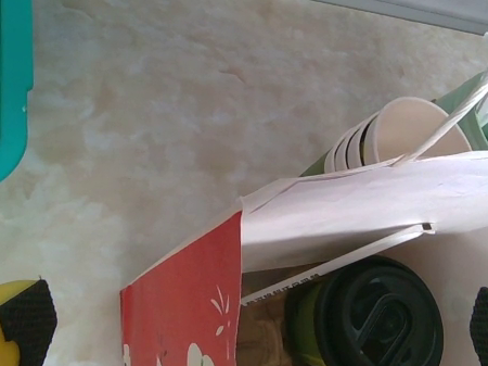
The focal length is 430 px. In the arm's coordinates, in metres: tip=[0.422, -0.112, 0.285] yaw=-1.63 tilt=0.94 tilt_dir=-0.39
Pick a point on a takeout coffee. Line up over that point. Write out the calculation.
Takeout coffee: pixel (381, 325)
Spot straight below the gripper: (198, 314)
Gap right in the image ≈ 0.143 m
Gap up in the image ≈ 0.000 m
Image right, in the arm's axes = (cos(yaw), sin(yaw)) = (cos(-1.63), sin(-1.63)) = (-0.059, -0.998)
Image up, in the arm's axes = (-sin(yaw), cos(yaw)) = (0.998, -0.059)
Move = gap right · image right + gap up · image up = 0.143 · (-0.059, -0.998) + 0.000 · (0.998, -0.059) = (-0.008, -0.143) m
Goal = tip + move = (0.422, -0.112) + (-0.008, -0.143) = (0.414, -0.255) m
Length of the move = √((-0.008)² + (-0.143)²) = 0.143 m
Lined up before the move (within 0.02 m)? 0.143 ≥ 0.02, so no
